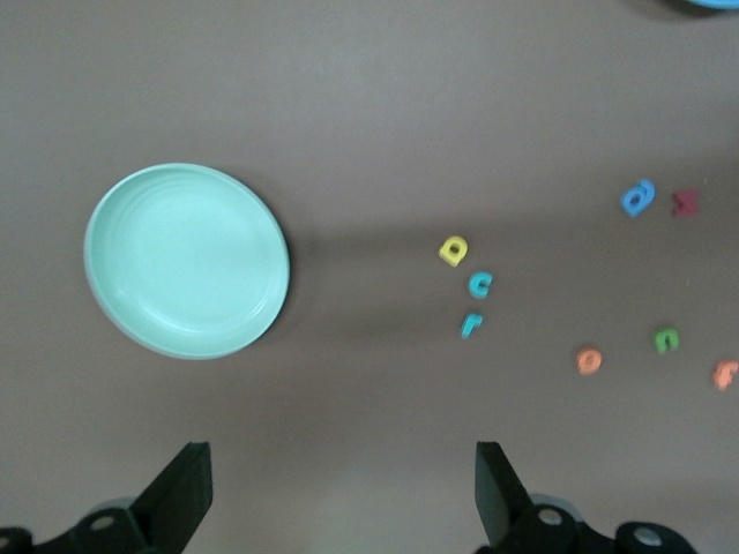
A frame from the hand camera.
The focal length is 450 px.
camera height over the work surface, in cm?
45 centimetres
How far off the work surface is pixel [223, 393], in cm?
0 centimetres
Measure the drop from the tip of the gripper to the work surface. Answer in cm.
32 centimetres
